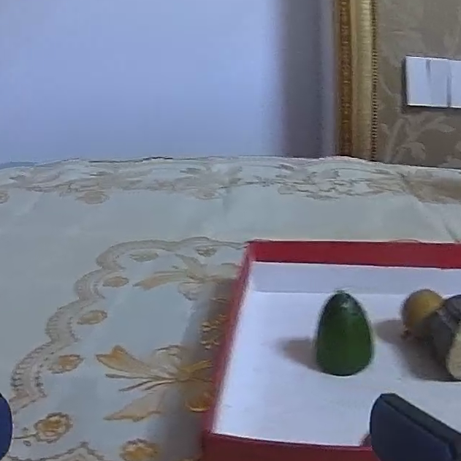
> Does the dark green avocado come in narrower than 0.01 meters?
No.
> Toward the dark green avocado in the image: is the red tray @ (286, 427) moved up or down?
up
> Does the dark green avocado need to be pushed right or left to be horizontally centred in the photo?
left
